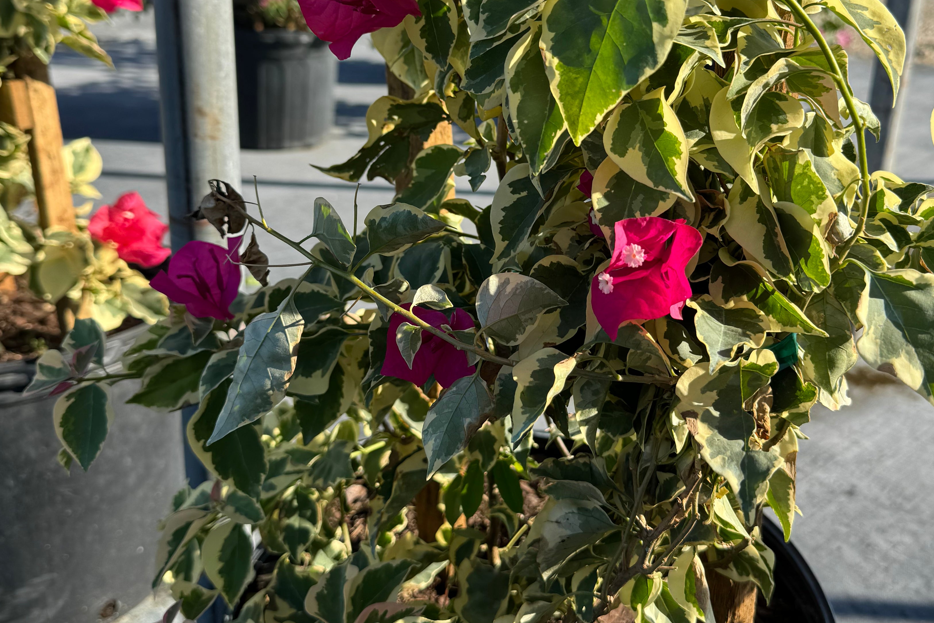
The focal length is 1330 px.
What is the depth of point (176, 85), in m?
0.985
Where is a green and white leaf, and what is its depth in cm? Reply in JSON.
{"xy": [608, 29], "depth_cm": 54.8}
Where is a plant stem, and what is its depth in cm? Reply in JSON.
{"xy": [811, 28], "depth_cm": 58.8}
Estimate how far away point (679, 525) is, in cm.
74.6
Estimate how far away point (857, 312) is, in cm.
65.9
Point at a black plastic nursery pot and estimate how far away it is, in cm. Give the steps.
Location: (284, 88)
Edges: (275, 29), (292, 146)
Size in the image = √((292 - 275)² + (146 - 29)²) = 118 px
Actual size ≈ 26.1 cm
Distance from the camera = focal length × actual size / size in the image = 1330 × 26.1 / 118 = 294.2 cm
